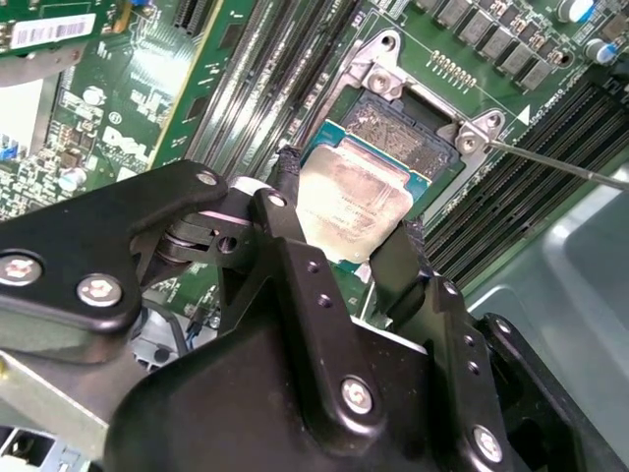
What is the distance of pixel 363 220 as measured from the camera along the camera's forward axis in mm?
147

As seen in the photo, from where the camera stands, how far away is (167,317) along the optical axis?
0.729 ft

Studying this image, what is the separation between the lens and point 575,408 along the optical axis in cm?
9.2

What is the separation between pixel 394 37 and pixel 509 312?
0.139 meters

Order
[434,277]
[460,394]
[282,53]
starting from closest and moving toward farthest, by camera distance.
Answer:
[460,394] < [434,277] < [282,53]

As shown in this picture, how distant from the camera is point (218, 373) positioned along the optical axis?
0.199ft

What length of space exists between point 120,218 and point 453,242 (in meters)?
0.163

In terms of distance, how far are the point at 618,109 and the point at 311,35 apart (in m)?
0.127

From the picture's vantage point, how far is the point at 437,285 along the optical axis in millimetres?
118

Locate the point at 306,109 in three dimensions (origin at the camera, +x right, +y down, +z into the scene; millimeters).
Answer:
(-3, -52, 163)

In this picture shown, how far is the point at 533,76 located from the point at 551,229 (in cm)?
8.0

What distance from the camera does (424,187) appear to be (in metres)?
0.149

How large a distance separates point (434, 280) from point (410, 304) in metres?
0.011

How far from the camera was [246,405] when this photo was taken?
0.059 metres

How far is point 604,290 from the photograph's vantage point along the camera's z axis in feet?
0.518

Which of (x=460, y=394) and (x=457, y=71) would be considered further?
(x=457, y=71)

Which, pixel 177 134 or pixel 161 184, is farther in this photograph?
pixel 177 134

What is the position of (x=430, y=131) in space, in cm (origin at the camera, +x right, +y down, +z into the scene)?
(5.0, -4.4, 16.6)

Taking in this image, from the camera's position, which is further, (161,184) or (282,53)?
(282,53)

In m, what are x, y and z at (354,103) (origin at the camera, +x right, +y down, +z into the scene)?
(0.017, -0.054, 0.160)

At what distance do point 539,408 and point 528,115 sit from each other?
0.121m

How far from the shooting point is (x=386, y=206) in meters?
0.143

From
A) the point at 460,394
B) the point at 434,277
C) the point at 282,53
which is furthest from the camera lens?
the point at 282,53
